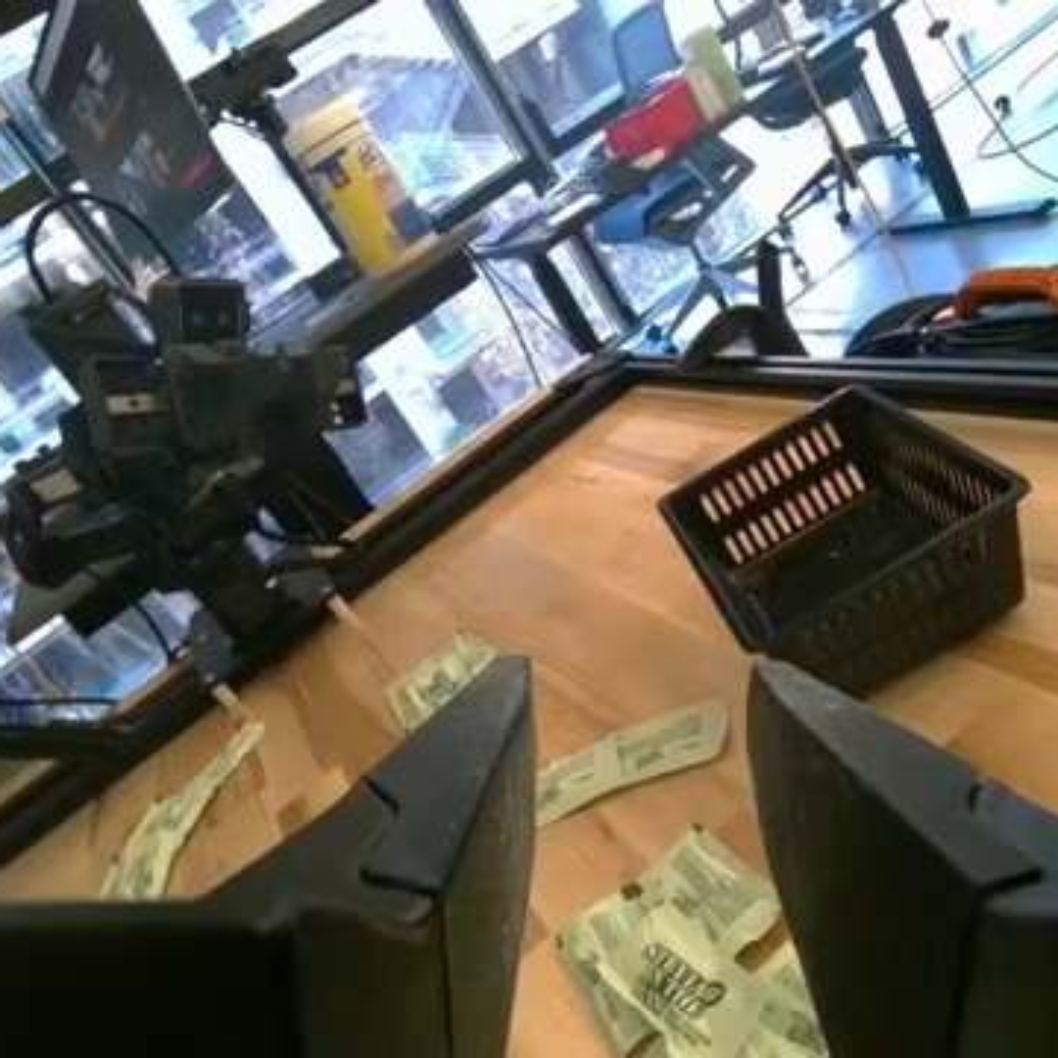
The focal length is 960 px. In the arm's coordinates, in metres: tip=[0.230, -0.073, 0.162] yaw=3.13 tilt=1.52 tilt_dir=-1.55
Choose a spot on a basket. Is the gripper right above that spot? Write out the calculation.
Basket: pixel (844, 527)
Going straight down, the gripper lands: below the image
Error right in the image ≈ 0.039 m
Error up in the image ≈ 0.331 m
Image right, in the arm's axes = (cos(yaw), sin(yaw)) = (cos(3.13), sin(3.13)) = (-1.000, 0.012)
Image up, in the arm's axes = (-sin(yaw), cos(yaw)) = (-0.012, -1.000)
Move = error right · image right + error up · image up = 0.039 · (-1.000, 0.012) + 0.331 · (-0.012, -1.000) = (-0.043, -0.331) m
Goal = tip + move = (0.230, -0.073) + (-0.043, -0.331) = (0.187, -0.404) m
Distance to move = √((-0.043)² + (-0.331)²) = 0.334 m
Lined up (within 0.02 m)? 0.334 ≥ 0.02, so no
